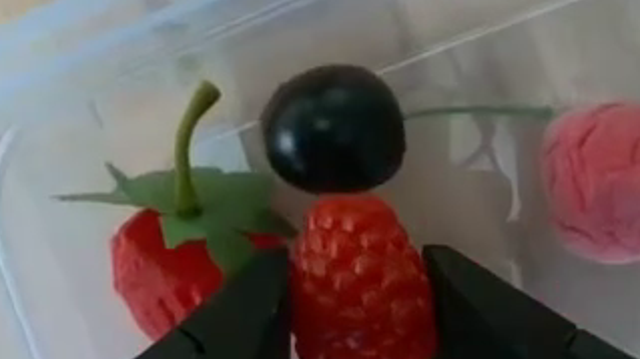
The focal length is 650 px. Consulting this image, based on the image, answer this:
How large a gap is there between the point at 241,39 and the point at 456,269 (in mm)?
69

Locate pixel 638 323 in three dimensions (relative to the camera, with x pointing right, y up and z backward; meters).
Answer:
(0.066, -0.030, -0.135)

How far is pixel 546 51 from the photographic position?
13.3 cm

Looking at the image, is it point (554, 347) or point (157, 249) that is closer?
point (554, 347)

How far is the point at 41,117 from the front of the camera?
0.141 m

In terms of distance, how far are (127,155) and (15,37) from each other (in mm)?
36

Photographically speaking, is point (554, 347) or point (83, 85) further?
point (83, 85)

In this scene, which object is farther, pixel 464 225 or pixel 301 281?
pixel 464 225

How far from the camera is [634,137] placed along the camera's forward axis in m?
0.117

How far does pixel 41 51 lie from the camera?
0.139m

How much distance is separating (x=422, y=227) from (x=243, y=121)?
44 mm

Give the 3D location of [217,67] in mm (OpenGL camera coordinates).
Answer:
(-22, 24, -136)

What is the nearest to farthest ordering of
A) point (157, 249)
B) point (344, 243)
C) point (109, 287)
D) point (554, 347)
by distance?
point (554, 347) → point (344, 243) → point (157, 249) → point (109, 287)

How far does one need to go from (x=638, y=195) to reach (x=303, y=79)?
0.064 m

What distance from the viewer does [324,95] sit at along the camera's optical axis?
0.120 m

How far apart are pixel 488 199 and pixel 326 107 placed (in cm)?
4.2

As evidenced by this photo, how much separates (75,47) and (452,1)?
0.264ft

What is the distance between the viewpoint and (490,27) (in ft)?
0.435

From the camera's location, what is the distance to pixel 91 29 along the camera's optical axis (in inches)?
5.43

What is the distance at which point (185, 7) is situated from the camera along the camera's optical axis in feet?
0.445

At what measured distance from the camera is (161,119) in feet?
0.455

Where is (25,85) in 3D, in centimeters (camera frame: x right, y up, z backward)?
(-6.5, 2.1, -14.0)

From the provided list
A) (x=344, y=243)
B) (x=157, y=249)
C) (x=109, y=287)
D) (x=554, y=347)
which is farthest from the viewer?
(x=109, y=287)
